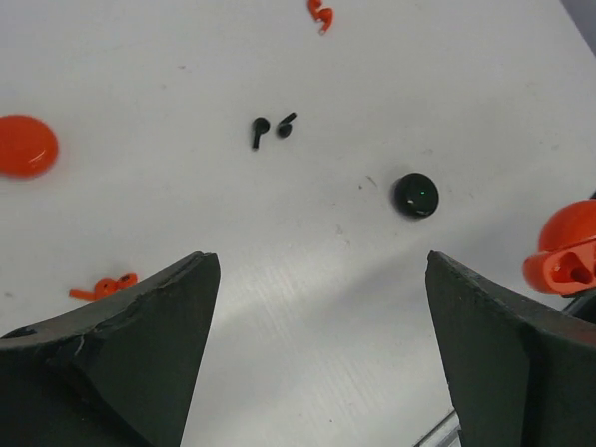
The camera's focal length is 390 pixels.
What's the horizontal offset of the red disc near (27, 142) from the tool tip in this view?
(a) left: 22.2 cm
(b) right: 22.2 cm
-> (a) left: 22.2 cm
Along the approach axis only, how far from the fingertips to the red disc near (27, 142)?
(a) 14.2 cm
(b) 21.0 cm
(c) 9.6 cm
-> (a) 14.2 cm
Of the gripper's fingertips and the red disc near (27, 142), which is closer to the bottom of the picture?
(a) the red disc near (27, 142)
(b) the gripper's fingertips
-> (b) the gripper's fingertips
